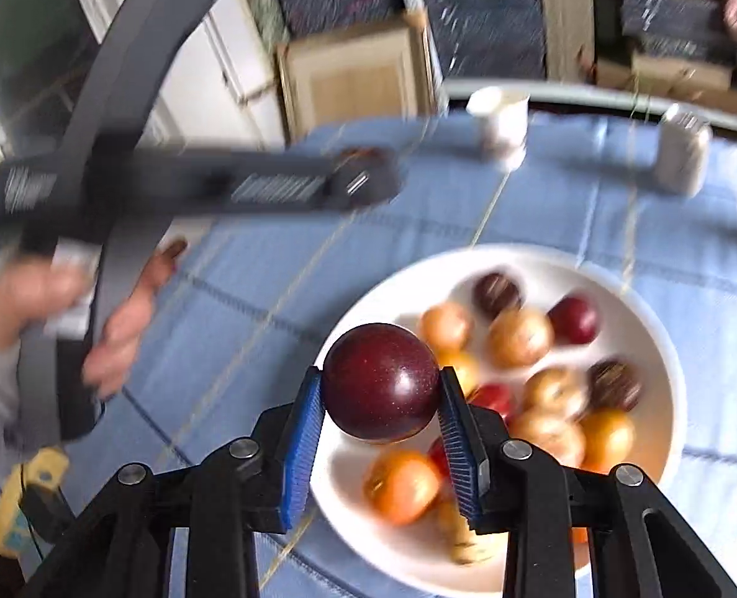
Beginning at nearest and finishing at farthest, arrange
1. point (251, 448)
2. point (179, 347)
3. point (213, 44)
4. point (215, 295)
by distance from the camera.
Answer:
point (251, 448) → point (179, 347) → point (215, 295) → point (213, 44)

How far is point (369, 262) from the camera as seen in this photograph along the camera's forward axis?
39.1 centimetres

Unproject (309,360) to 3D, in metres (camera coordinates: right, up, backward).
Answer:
(-0.052, -0.054, -0.331)

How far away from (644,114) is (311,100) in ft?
4.03

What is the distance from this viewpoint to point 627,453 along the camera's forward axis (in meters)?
0.19

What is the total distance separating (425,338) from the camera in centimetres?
27.6

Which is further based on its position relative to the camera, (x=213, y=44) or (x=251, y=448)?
(x=213, y=44)

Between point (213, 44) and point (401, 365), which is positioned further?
point (213, 44)

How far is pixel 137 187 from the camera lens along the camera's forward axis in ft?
0.28

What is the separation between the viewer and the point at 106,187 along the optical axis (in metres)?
0.08

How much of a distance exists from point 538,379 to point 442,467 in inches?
3.14

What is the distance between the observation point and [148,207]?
0.289 feet

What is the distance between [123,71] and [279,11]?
169.2cm

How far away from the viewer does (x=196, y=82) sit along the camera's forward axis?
1146 millimetres

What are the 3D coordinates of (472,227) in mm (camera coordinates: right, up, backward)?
(108, 73, -381)

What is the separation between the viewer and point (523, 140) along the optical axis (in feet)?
1.37

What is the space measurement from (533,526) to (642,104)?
1.32 meters

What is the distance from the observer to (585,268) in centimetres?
26.1

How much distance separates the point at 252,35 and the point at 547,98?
1.16 meters

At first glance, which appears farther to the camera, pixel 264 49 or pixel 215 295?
pixel 264 49

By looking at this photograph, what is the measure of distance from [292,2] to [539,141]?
54.76 inches

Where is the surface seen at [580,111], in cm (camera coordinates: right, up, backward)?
(70.2, 61.6, -101.5)

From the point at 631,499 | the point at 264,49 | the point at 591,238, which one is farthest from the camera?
the point at 264,49
